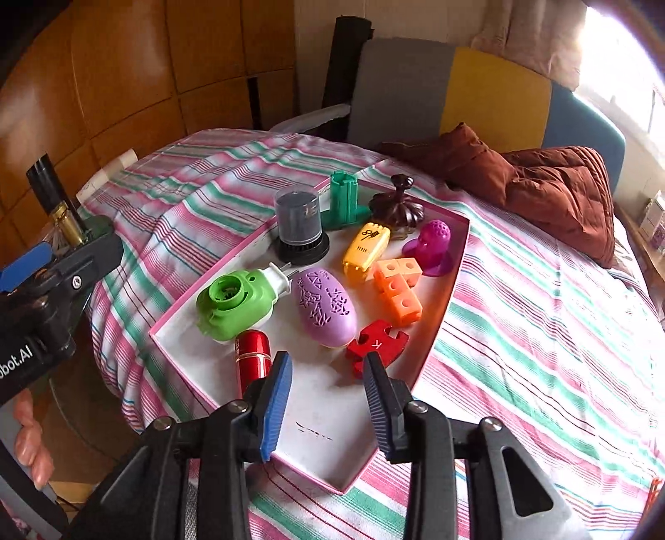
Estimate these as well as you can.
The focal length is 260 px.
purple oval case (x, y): (324, 308)
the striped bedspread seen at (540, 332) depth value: 7.9 inches
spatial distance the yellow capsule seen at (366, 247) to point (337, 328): 3.3 inches
